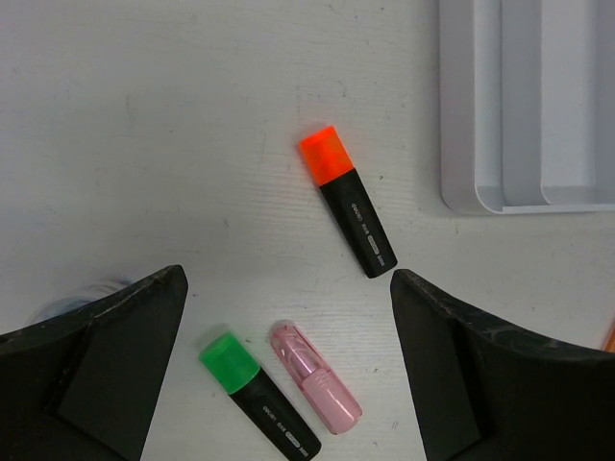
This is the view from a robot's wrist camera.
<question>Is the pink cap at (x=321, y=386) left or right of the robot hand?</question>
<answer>right</answer>
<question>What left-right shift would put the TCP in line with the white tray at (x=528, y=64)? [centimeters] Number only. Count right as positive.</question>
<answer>16.0</answer>
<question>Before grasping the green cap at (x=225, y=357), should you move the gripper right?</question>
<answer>No</answer>
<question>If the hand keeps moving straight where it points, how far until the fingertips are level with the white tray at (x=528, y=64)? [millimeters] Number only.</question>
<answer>170</answer>
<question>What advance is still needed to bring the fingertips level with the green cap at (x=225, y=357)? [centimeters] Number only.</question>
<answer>0.8</answer>
